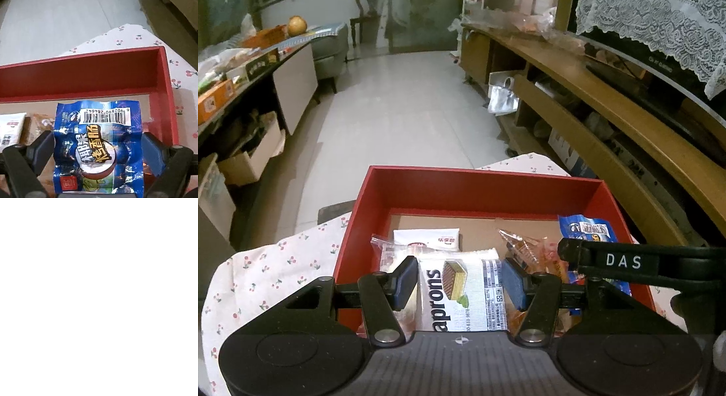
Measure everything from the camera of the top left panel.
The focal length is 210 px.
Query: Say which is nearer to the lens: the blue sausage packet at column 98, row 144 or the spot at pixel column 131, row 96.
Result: the blue sausage packet at column 98, row 144
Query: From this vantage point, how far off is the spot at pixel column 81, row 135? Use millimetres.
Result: 143 millimetres
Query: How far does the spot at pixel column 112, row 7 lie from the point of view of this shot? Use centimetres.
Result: 92.7 centimetres
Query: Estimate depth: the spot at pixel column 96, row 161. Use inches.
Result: 5.4 inches
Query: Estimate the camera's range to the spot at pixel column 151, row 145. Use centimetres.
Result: 11.3 centimetres
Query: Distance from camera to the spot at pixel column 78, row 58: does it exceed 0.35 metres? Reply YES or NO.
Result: NO
